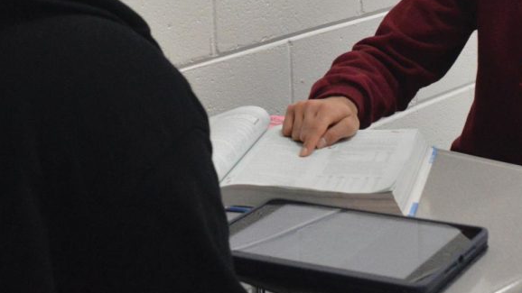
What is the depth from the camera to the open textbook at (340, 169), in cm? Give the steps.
Edges: (221, 176), (425, 182)
True size across the view ≈ 26.0 cm
Size in the image = √((425 − 221)² + (182 − 176)²) = 204 px
Focal length ≈ 1050 px
Distance from the camera = focal length × true size / size in the image = 1050 × 26.0 / 204 = 133.8 cm
